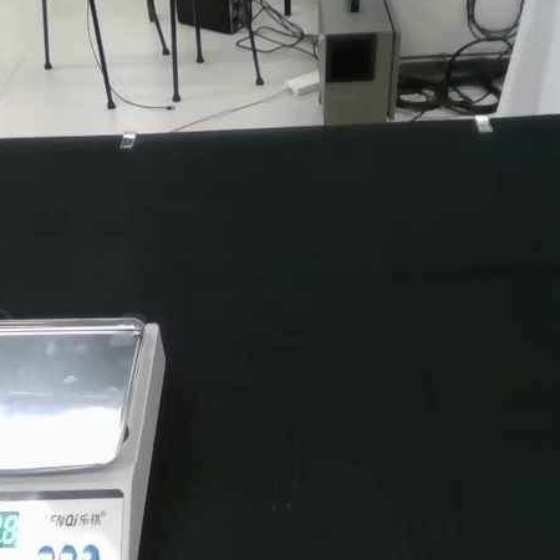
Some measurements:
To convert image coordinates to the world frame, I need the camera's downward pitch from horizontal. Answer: 39°
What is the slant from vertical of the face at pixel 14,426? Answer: 89°
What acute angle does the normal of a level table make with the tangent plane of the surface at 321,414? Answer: 90°
